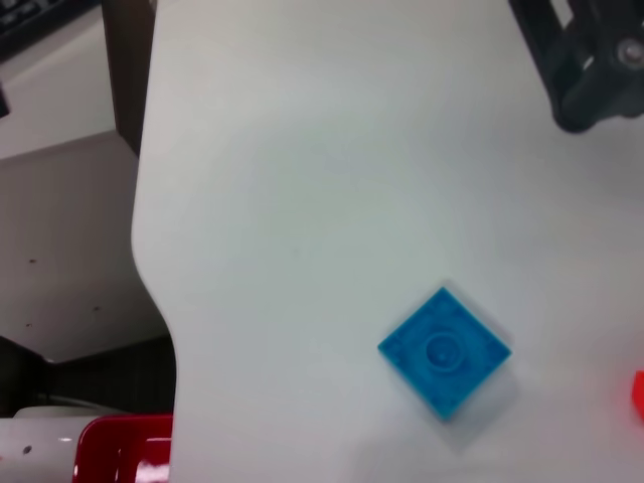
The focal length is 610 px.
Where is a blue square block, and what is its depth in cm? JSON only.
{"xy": [444, 351], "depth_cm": 20.4}
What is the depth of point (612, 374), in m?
0.203
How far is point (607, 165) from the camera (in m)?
0.233
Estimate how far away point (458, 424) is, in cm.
20.3
